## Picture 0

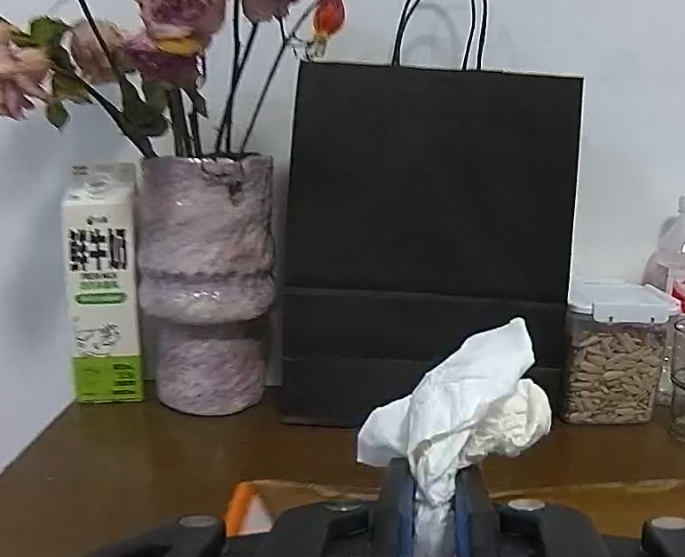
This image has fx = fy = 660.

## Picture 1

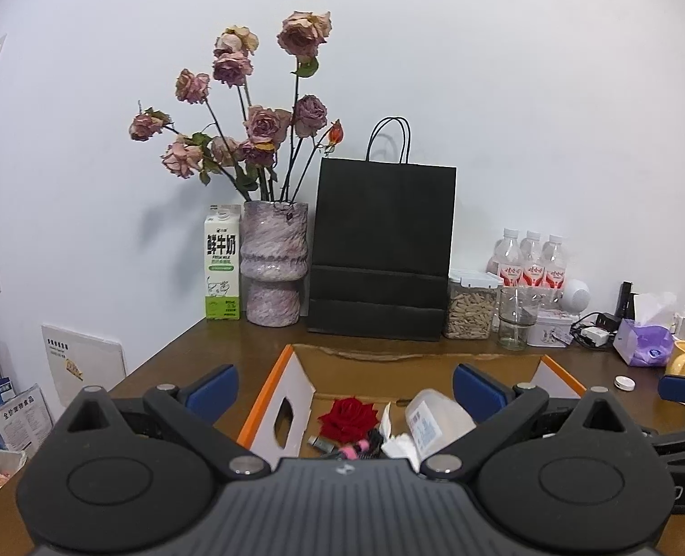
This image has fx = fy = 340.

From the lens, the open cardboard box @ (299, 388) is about 0.359 m away.
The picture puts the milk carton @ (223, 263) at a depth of 0.644 m.
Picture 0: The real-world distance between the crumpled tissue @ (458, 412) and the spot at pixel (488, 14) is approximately 0.588 m.
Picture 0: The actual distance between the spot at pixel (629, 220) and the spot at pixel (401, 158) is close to 0.275 m.
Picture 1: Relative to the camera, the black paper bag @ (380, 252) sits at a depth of 0.608 m.
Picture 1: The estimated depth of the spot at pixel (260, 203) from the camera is 0.589 m.
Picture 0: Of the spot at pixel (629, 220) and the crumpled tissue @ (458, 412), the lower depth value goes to the crumpled tissue @ (458, 412).
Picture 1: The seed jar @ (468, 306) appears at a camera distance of 0.615 m.
